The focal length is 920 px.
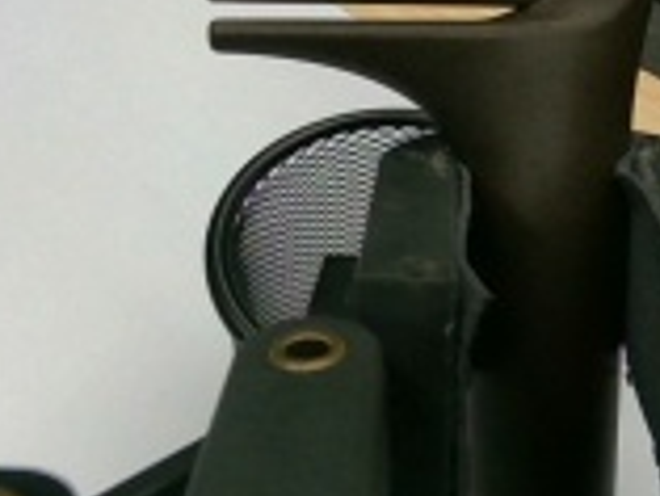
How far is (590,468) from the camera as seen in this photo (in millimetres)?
90

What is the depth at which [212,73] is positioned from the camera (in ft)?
1.343

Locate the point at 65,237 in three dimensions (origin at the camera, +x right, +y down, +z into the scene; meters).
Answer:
(-0.093, -0.005, 0.346)

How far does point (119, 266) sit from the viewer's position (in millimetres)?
337

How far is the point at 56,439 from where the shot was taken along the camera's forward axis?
293 millimetres

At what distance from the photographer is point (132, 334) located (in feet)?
1.043

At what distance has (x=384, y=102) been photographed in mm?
395

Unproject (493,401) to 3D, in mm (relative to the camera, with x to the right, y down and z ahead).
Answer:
(16, 15, 89)

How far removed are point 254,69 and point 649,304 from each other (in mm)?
346

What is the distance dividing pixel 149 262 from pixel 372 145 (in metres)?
0.126

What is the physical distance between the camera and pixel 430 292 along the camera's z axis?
0.070 meters

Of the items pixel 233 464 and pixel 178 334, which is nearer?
pixel 233 464

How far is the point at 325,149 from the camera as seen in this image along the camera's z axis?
0.238 m

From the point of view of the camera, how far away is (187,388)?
30.4 cm

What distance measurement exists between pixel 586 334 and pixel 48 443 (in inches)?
9.27

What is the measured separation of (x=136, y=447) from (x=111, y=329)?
0.150 ft

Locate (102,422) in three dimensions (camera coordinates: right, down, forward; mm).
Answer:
(-67, 52, 297)

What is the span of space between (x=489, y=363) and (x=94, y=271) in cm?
26.5
